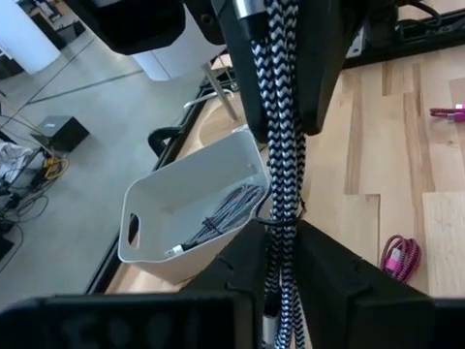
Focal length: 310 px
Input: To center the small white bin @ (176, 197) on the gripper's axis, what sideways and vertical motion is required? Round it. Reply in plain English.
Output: To center the small white bin @ (176, 197) on the tool axis, the gripper moves 0.12 meters to the left and 0.13 meters down.
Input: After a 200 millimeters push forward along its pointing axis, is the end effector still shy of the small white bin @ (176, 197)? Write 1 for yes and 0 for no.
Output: 1
